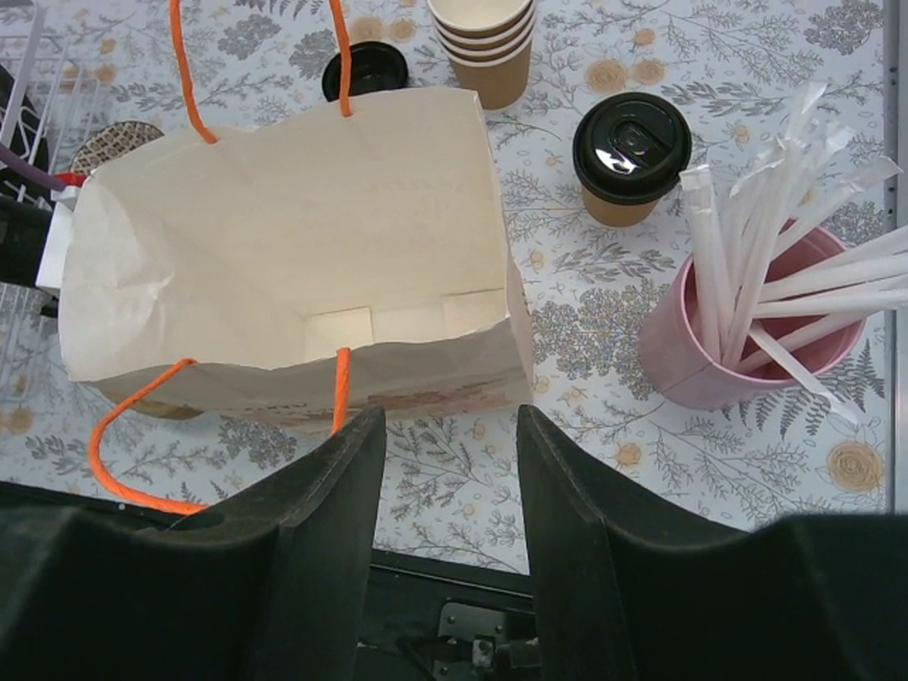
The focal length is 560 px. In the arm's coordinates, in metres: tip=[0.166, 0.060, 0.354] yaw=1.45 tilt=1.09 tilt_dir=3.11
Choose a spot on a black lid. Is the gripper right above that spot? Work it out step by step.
Black lid: at (632, 141)
Where the gripper would land: (522, 453)
Error right in the picture ~ 0.093 m
Error up in the picture ~ 0.226 m
Picture right, in the arm's axes = (cos(yaw), sin(yaw)) = (cos(1.45), sin(1.45)) = (0.121, 0.993)
Picture up, in the arm's axes = (-sin(yaw), cos(yaw)) = (-0.993, 0.121)
Move = error right * picture right + error up * picture up = 0.093 * (0.121, 0.993) + 0.226 * (-0.993, 0.121) = (-0.213, 0.120) m
New position = tip + move = (0.166, 0.060) + (-0.213, 0.120) = (-0.047, 0.180) m
Distance to move = sqrt((-0.213)**2 + 0.120**2) = 0.244 m
Lined up (within 0.02 m)? 0.244 >= 0.02, so no
